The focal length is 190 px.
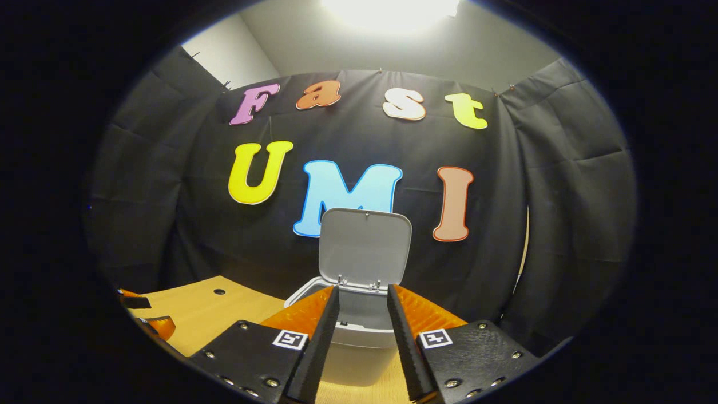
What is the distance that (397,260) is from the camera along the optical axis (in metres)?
0.350

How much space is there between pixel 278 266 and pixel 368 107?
0.823 meters

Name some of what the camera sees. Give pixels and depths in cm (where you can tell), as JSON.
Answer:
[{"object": "raised lid", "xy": [365, 246], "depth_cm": 35.9}, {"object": "table", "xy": [212, 314]}, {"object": "bin", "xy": [355, 352]}]

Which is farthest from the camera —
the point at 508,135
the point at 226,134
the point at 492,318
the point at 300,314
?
the point at 226,134

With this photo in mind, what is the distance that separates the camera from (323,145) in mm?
653

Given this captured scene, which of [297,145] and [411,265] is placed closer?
[411,265]

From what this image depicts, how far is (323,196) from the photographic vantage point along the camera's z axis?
0.600 metres

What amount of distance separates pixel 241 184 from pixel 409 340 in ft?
2.625

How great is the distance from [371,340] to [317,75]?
4.035 feet

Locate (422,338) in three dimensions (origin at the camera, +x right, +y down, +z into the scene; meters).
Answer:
(0.027, 0.066, 0.053)

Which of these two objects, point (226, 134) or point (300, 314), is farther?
point (226, 134)

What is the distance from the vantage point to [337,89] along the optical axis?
72.3 centimetres

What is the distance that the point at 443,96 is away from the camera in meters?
0.670

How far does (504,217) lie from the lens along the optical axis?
1.737 feet

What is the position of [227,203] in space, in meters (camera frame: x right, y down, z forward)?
(-0.570, 0.001, 0.644)

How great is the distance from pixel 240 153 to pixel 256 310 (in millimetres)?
752

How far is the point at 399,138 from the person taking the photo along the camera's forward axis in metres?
0.631

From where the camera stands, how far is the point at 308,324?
0.075m
